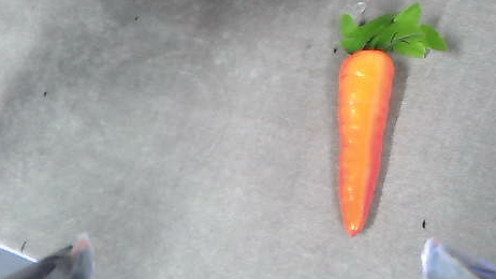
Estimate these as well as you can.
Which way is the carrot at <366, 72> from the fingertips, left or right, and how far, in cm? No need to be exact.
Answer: 8 to the right
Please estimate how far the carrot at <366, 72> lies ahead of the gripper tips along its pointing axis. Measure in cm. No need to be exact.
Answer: 24
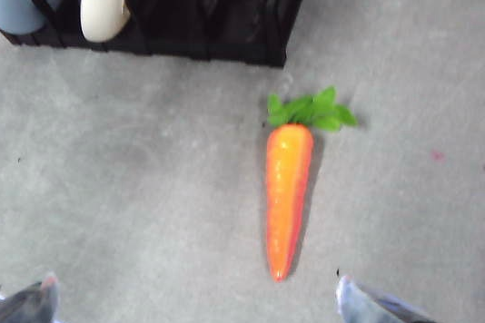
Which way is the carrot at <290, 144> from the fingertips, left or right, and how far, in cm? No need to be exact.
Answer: 8 to the right
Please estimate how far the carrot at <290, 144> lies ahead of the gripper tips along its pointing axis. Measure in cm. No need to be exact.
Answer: 25
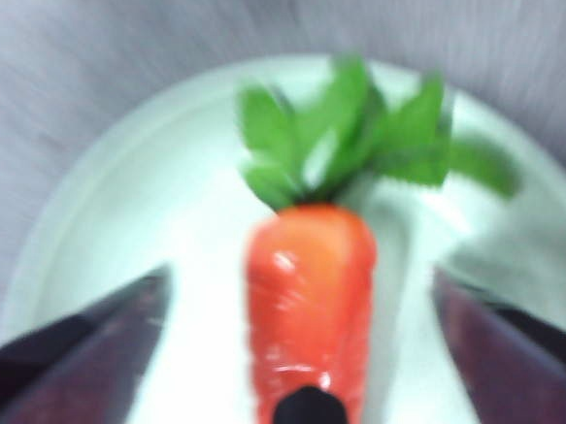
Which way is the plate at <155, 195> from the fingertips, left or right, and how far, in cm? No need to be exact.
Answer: 6 to the left
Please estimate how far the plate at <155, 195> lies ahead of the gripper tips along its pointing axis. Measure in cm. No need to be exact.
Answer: 5
